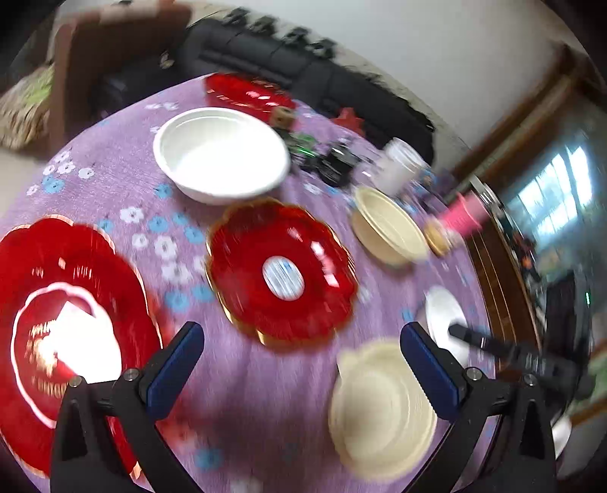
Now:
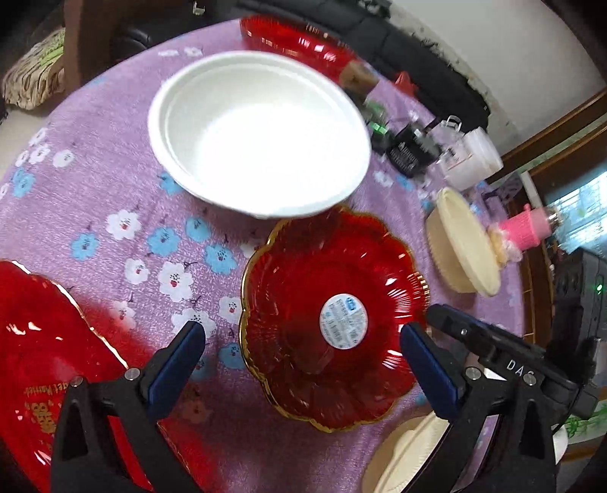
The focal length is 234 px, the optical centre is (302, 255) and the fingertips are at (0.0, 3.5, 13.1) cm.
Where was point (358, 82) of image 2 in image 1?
[282, 120]
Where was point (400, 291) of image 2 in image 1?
[326, 255]
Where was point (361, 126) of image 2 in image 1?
[281, 148]
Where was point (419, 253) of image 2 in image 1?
[343, 233]
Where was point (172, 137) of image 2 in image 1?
[166, 158]
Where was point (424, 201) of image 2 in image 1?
[350, 202]
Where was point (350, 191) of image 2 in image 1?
[271, 184]
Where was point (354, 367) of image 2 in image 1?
[295, 308]
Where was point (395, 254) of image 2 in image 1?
[318, 230]
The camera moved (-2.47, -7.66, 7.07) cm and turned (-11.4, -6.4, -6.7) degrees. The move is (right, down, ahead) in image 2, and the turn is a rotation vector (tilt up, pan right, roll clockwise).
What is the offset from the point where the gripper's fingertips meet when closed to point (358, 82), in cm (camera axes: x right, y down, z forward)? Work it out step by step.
Same point in image 1: (282, 120)
Lens distortion: too large to triangulate
Estimated depth ≈ 15.7 cm
Right of the camera ≈ 4.9 cm
Down from the camera ≈ -14.9 cm
From the fingertips = (right, down, depth) − fingertips = (4.9, -14.9, 15.7) − (0.0, 3.5, 13.1) = (4.9, -18.4, 2.6) cm
Would the fingertips close on that exact spot? no
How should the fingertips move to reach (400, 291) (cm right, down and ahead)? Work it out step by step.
Same point in image 1: (326, 255)
Lens distortion: small
Corrected for the turn = (326, 255) rotated by (11.4, 6.4, 6.7) degrees = (356, 212)
Shift in y = 212 − 291 = -79 px
Pixels from centre = 212 − 255 = -43 px
Depth = (focal length × move down − pixels from centre × move ahead) / shift = (234 × (-7.66) − (-43) × 7.07) / (-79) = (-1792.44 − (-304.01)) / (-79) = -1488.43 / (-79) = 18.8 cm
Right of the camera ≈ 8.6 cm
Down from the camera ≈ 3.2 cm
From the fingertips = (right, down, depth) − fingertips = (8.6, 3.2, 18.8) − (0.0, 3.5, 13.1) = (8.6, -0.3, 5.7) cm
Would the fingertips close on that exact spot? no
